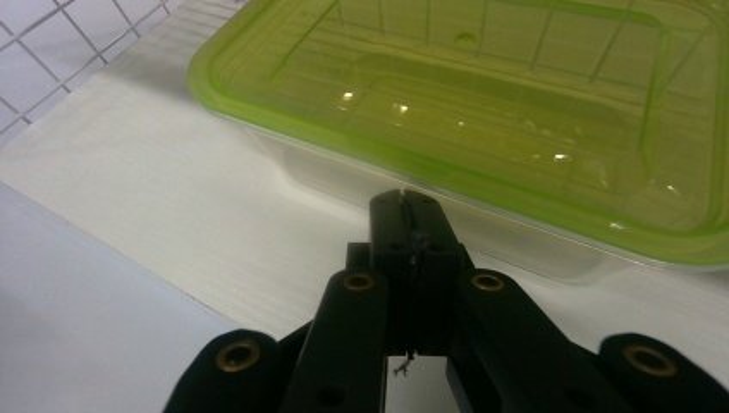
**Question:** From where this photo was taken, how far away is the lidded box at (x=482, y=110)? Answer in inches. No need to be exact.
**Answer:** 6in.

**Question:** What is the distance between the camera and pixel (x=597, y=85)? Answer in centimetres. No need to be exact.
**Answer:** 16cm.

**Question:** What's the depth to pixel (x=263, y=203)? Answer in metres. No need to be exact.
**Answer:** 0.15m.

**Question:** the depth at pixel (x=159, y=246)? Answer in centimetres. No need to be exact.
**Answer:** 14cm.

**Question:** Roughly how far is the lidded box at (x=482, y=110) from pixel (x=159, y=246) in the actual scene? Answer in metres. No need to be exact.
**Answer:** 0.14m.

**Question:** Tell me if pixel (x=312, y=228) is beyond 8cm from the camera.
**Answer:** Yes.

